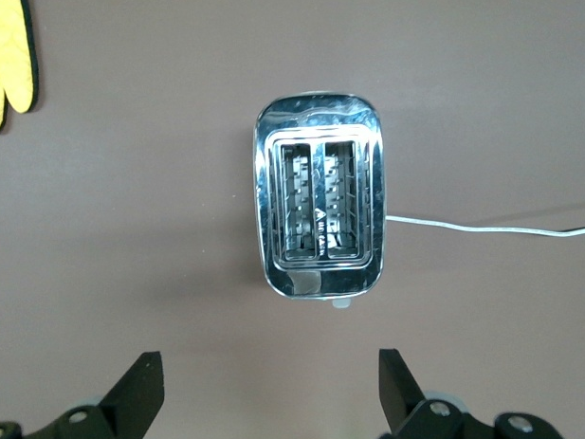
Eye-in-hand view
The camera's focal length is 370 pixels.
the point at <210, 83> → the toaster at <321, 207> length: 311 millimetres
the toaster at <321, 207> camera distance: 439 millimetres
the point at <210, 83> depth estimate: 600 millimetres
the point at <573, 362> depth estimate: 638 millimetres
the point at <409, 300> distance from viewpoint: 636 millimetres
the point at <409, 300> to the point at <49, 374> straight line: 680 millimetres
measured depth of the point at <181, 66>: 598 millimetres
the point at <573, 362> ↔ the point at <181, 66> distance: 846 millimetres
